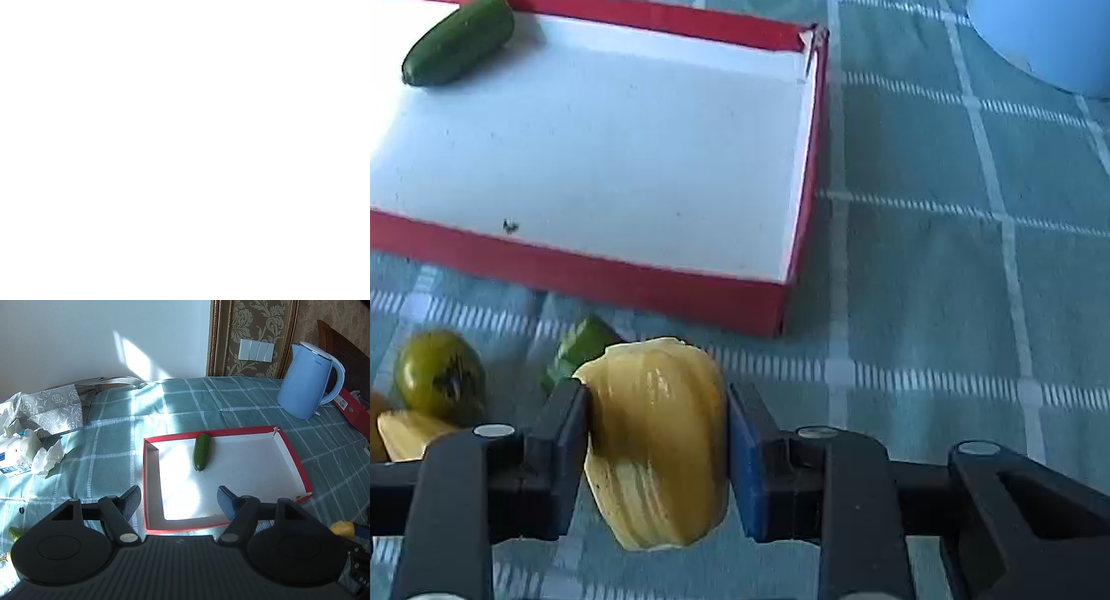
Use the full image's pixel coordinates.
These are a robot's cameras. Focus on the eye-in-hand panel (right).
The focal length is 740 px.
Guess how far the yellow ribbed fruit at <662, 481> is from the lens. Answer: 131 mm
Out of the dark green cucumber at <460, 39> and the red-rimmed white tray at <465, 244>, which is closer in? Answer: The red-rimmed white tray
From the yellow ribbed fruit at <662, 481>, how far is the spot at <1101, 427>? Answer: 246 mm
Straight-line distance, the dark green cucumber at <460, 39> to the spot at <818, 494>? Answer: 356 mm
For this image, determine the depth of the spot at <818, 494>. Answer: 97 mm
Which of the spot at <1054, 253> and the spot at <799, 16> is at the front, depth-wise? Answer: The spot at <1054, 253>
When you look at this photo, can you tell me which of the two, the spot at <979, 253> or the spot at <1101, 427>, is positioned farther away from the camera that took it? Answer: The spot at <979, 253>
